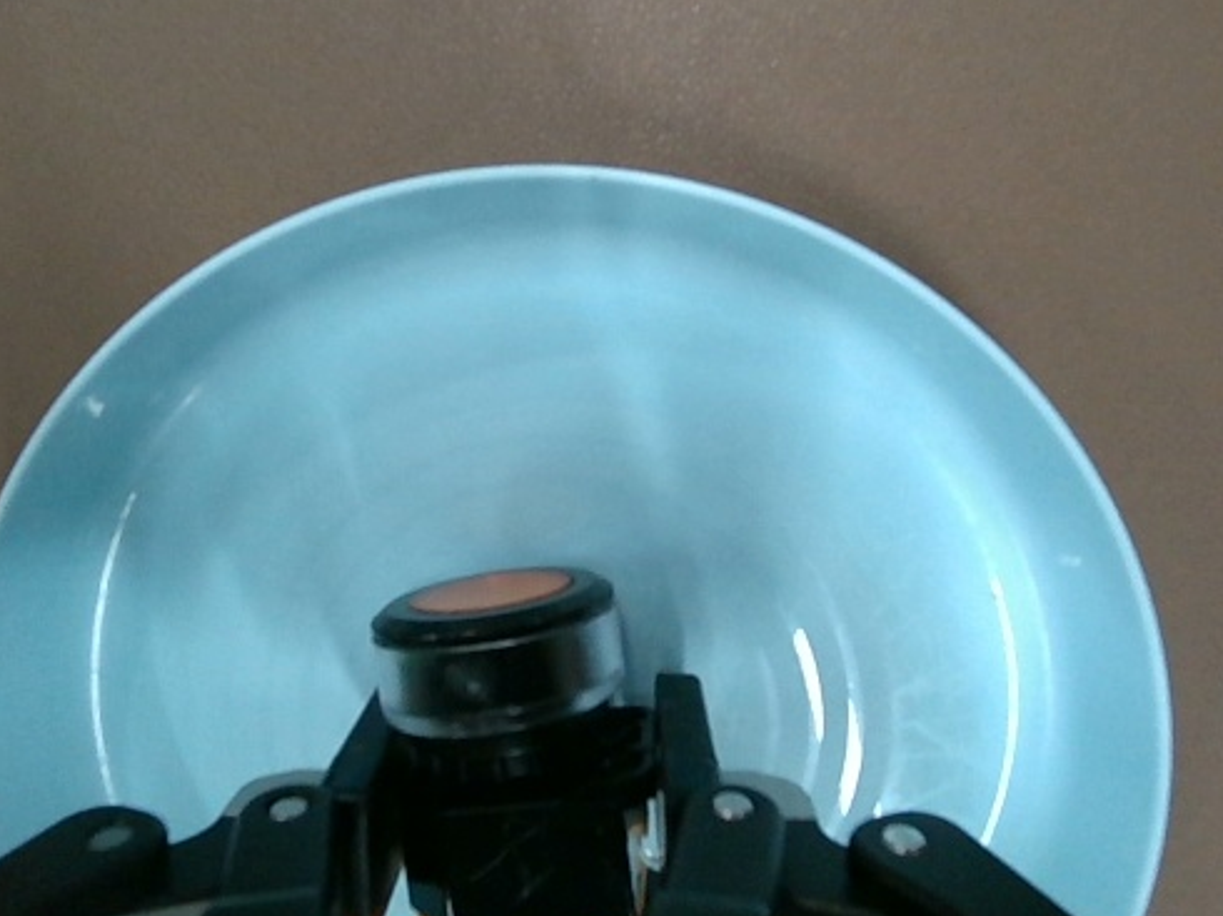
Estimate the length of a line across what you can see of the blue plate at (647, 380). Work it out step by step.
Real size ≈ 16.6 cm
Edges: (4, 494), (1144, 579)
Size in pixels = √((1144 - 4)² + (579 - 494)²) = 1143 px
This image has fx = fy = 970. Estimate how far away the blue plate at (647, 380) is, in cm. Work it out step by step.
Distance = focal length × real size / size in pixels = 970 × 16.6 / 1143 = 14.1 cm
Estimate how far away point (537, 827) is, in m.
0.125
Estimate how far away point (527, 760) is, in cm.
12.7
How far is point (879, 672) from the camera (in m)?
0.160
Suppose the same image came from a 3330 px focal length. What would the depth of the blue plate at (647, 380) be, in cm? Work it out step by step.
Distance = focal length × real size / size in pixels = 3330 × 16.6 / 1143 = 48.4 cm
